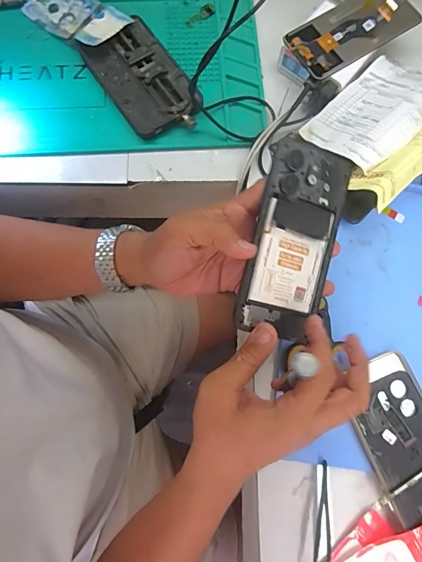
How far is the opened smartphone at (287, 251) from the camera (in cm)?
30.7
